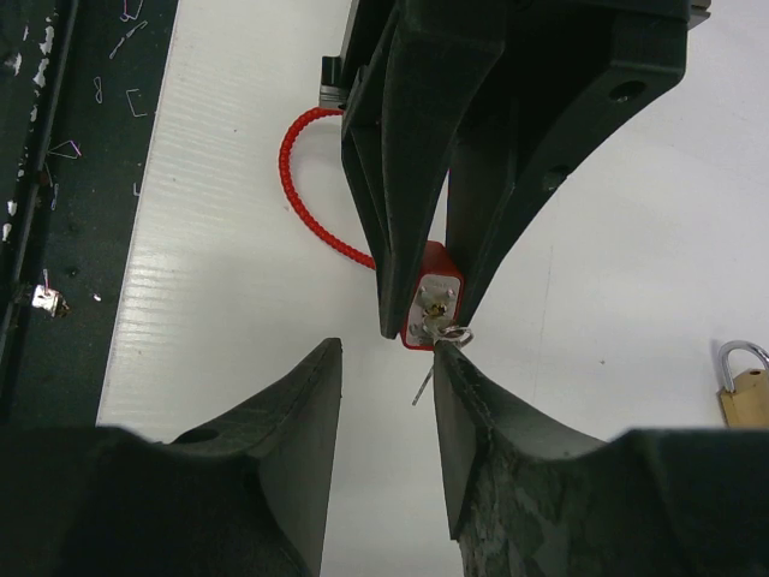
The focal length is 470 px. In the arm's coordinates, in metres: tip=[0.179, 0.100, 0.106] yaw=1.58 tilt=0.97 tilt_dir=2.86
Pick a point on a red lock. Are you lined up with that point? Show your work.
Red lock: at (439, 287)
Where the gripper would land, going straight down: (311, 336)
Offset right in the picture: about 0.024 m
Offset up in the picture: about 0.022 m
Picture right, in the arm's axes = (cos(yaw), sin(yaw)) = (cos(1.58), sin(1.58)) = (-0.009, 1.000)
Picture up, in the arm's axes = (-sin(yaw), cos(yaw)) = (-1.000, -0.009)
Move = offset right * picture right + offset up * picture up = 0.024 * (-0.009, 1.000) + 0.022 * (-1.000, -0.009) = (-0.022, 0.024) m
Target = tip + move = (0.179, 0.100) + (-0.022, 0.024) = (0.157, 0.124) m
Distance to move = sqrt((-0.022)^2 + 0.024^2) = 0.033 m
Lined up (within 0.02 m)? 0.033 >= 0.02, so no
